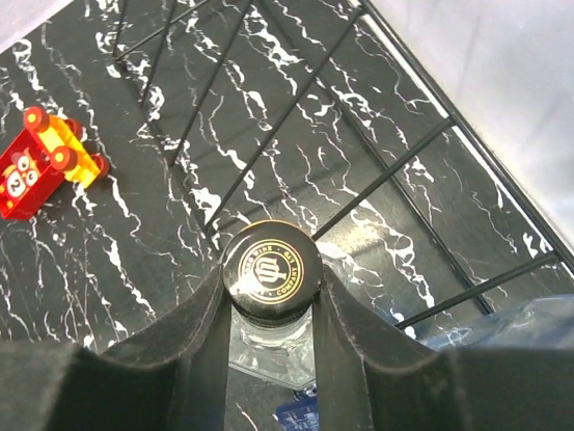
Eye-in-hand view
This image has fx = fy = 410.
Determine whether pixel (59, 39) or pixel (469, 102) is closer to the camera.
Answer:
pixel (469, 102)
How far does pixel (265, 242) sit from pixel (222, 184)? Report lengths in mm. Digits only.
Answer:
346
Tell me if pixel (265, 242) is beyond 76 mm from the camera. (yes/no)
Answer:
Yes
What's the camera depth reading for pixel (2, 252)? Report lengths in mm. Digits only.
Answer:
489
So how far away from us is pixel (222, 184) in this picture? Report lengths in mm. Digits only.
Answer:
454
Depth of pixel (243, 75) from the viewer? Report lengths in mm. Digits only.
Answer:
475
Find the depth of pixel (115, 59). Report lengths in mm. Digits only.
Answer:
511
